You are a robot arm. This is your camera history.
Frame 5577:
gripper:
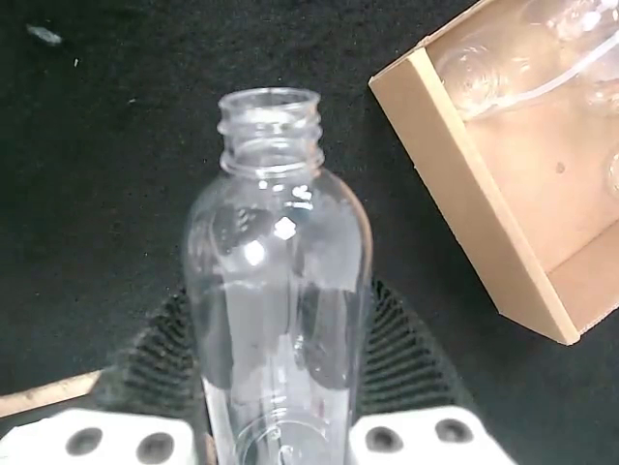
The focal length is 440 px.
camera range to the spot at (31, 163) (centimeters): 19.9
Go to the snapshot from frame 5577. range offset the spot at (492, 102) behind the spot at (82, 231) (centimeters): 3.4
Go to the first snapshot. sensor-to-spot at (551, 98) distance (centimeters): 24.6
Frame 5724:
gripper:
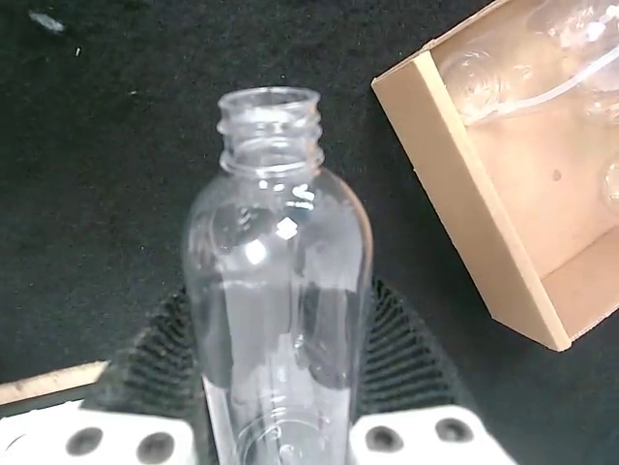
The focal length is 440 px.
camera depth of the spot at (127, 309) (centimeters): 21.2
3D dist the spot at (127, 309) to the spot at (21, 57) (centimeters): 12.1
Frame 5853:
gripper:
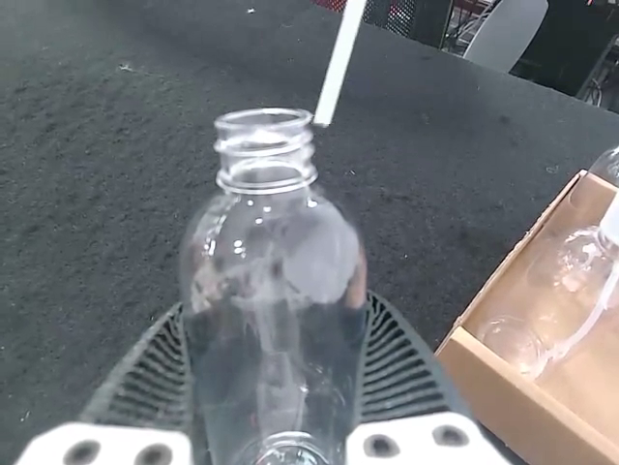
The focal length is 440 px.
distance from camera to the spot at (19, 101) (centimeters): 35.9
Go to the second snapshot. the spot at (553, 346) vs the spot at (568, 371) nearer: spot at (553, 346)
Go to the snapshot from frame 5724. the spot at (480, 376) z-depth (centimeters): 25.9
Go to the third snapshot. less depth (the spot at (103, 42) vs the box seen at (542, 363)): box seen at (542, 363)
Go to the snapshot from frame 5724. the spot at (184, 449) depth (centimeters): 7.5
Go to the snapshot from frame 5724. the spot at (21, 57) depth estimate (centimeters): 19.1
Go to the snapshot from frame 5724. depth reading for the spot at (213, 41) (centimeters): 20.7
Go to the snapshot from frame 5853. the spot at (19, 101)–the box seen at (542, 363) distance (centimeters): 42.0
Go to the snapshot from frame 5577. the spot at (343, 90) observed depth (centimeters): 22.3
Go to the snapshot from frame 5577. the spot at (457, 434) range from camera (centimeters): 7.9
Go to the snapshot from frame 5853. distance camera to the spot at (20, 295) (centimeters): 25.9
